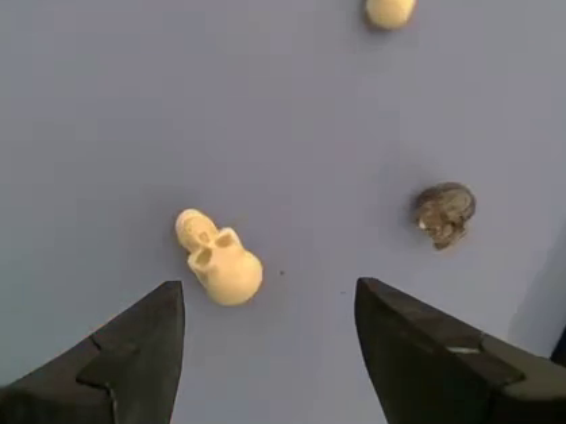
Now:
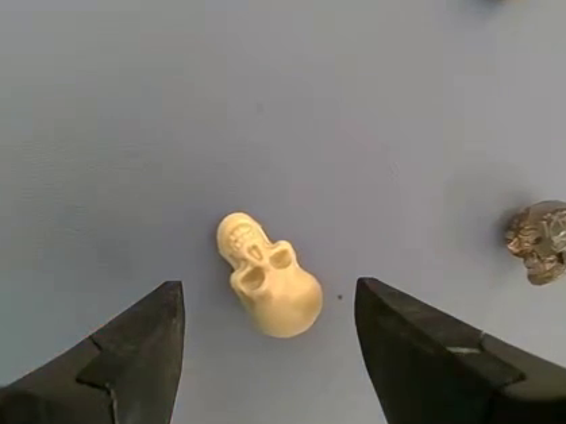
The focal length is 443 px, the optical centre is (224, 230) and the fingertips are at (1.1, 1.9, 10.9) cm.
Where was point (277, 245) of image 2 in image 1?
[222, 230]
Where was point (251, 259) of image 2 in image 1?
[201, 243]
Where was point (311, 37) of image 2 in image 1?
[235, 68]
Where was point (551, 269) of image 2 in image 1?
[449, 236]
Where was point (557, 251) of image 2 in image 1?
[450, 221]
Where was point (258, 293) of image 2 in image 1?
[208, 269]
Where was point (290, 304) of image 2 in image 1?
[235, 277]
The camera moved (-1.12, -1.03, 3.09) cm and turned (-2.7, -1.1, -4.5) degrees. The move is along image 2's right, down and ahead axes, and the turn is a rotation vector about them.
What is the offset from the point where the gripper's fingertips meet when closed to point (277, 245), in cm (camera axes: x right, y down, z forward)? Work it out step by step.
In image 1: (222, 230)
Lens distortion: small
Without the rotation = (222, 230) rotated by (2.7, 1.1, 4.5) degrees = (231, 209)
Disparity in x = 231 - 277 = -46 px
Pixels from centre = 231 - 224 = 7 px
Depth = (focal length * move right - pixels from centre * move ahead) / disparity = (443 * (-1.12) - 7 * 3.09) / (-46) = (-496.16 - 21.63) / (-46) = -517.79 / (-46) = 11.3 cm
Right of the camera = (x - centre x) * depth / focal length = (277 - 224) * 11.3 / 443 = 1.4 cm
Down from the camera = (y - centre y) * depth / focal length = (245 - 230) * 11.3 / 443 = 0.4 cm
From the fingertips = (right, down, depth) - fingertips = (1.4, 0.4, 11.3) - (1.1, 1.9, 10.9) = (0.3, -1.5, 0.4) cm
Between the fingers? maybe
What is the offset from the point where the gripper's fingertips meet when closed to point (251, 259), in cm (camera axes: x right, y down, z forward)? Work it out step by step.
In image 1: (201, 243)
Lens distortion: small
Without the rotation = (201, 243) rotated by (2.7, 1.1, 4.5) degrees = (209, 221)
Disparity in x = 209 - 251 = -42 px
Pixels from centre = 209 - 224 = -15 px
Depth = (focal length * move right - pixels from centre * move ahead) / disparity = (443 * (-1.12) - (-15) * 3.09) / (-42) = (-496.16 - (-46.35)) / (-42) = -449.81 / (-42) = 10.7 cm
Right of the camera = (x - centre x) * depth / focal length = (251 - 224) * 10.7 / 443 = 0.7 cm
Down from the camera = (y - centre y) * depth / focal length = (259 - 230) * 10.7 / 443 = 0.7 cm
From the fingertips = (right, down, depth) - fingertips = (0.7, 0.7, 10.7) - (1.1, 1.9, 10.9) = (-0.4, -1.2, -0.2) cm
Between the fingers? maybe
